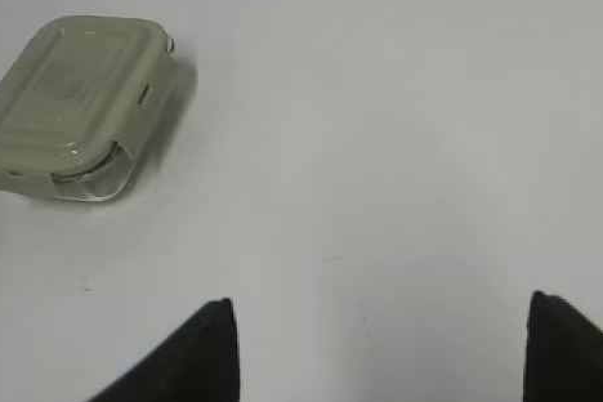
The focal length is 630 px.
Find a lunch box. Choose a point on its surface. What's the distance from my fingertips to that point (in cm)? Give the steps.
Where the fingertips would meet: pixel (381, 343), depth ≈ 12.1 cm
Lunch box: pixel (74, 106), depth ≈ 39.4 cm
Ahead = object depth - fingertip depth = 39.4 - 12.1 = 27.3 cm
Right of the fingertips ≈ -19.3 cm
Down from the fingertips ≈ -9.0 cm
Total distance = √(ahead² + right² + down²) = √(27.3² + (-19.3)² + (-9.0)²) = 34.6 cm
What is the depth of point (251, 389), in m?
0.346
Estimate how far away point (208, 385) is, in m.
0.101
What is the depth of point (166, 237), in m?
0.409
